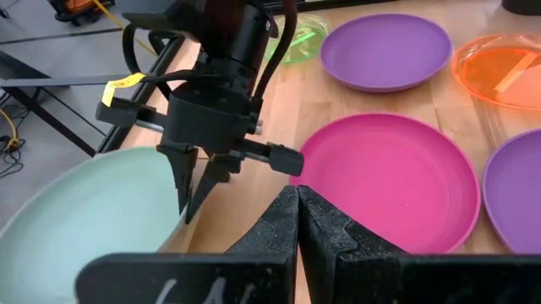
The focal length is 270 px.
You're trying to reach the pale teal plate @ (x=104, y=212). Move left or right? Left
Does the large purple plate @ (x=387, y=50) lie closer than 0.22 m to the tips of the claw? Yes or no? No
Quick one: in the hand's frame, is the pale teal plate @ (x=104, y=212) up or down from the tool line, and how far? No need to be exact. 0.11 m down
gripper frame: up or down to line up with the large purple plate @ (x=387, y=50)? Up
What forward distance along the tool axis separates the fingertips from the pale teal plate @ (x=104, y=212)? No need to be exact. About 0.17 m
